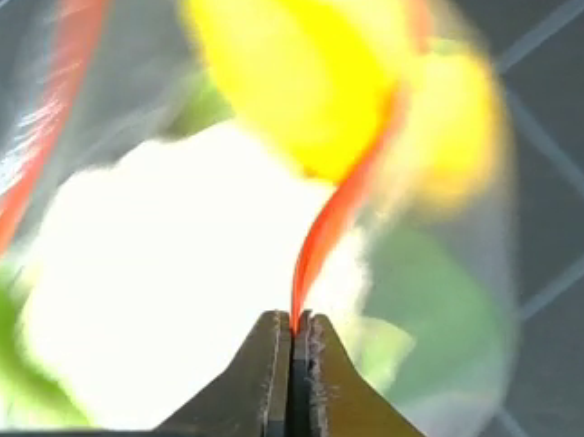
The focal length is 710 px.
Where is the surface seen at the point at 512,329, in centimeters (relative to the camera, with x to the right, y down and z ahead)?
(11.3, 5.7, 35.9)

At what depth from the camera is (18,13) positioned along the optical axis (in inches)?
16.01

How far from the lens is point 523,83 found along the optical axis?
1.233 ft

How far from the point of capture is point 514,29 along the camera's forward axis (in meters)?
0.380

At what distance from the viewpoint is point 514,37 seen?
1.246 feet

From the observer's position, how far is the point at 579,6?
379 millimetres

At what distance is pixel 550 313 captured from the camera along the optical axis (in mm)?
358

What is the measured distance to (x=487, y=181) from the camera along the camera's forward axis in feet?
1.216

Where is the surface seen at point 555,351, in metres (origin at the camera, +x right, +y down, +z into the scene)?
(0.134, 0.068, 0.355)

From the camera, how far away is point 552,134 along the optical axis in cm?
37.1

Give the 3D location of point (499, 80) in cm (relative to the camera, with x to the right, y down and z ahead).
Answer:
(11.1, -7.4, 37.7)

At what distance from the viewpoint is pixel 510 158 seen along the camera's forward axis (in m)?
0.371
